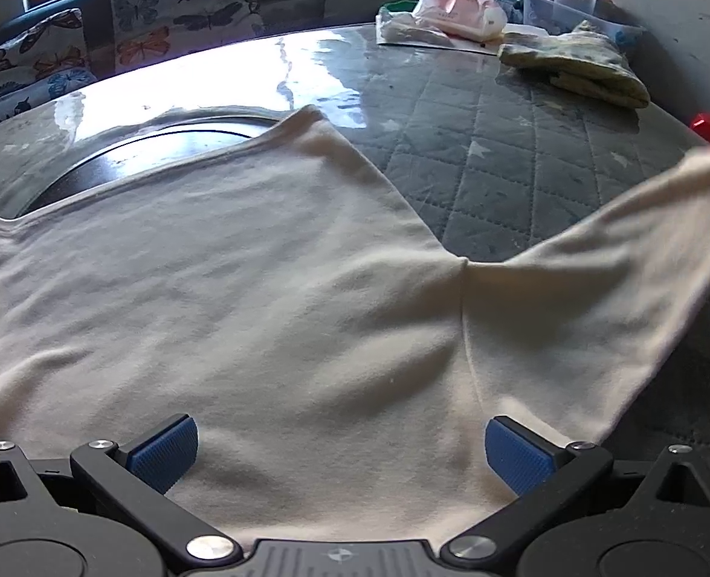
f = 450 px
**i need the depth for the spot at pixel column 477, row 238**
Around 0.252 m

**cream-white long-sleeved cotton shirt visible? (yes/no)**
Yes

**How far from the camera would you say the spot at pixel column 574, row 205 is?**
Around 0.280 m

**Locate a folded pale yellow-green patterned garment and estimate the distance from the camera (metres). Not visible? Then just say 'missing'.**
column 575, row 67, 0.417 m

